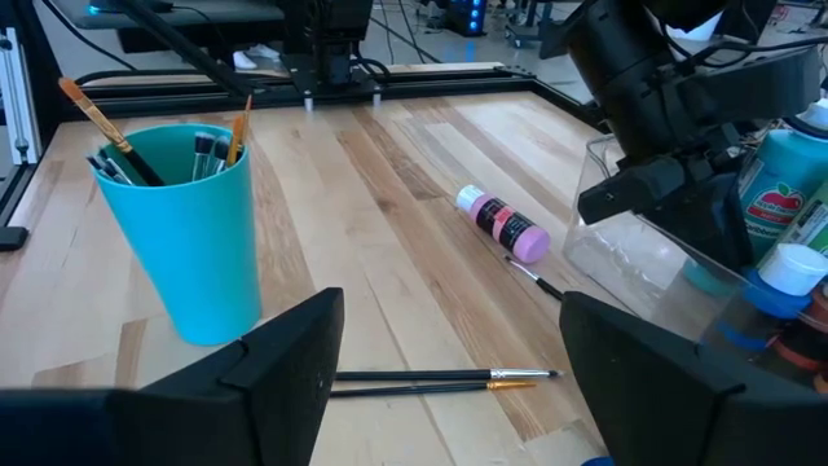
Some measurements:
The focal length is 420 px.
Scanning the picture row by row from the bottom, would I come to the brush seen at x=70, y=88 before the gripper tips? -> No.
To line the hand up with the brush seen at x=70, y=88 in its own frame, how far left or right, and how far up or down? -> Left by 18.5 cm, up by 5.1 cm.
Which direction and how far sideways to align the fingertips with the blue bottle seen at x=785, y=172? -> Right by 25.3 cm.
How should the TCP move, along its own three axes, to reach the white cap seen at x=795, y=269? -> Right by 20.6 cm, down by 4.7 cm, forward by 12.0 cm.
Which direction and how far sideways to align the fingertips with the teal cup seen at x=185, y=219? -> Left by 13.0 cm.
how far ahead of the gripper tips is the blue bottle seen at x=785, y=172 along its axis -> 19.7 cm.
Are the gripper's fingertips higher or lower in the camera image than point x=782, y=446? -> Higher.
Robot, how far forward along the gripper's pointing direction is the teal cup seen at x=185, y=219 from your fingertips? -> 11.1 cm.
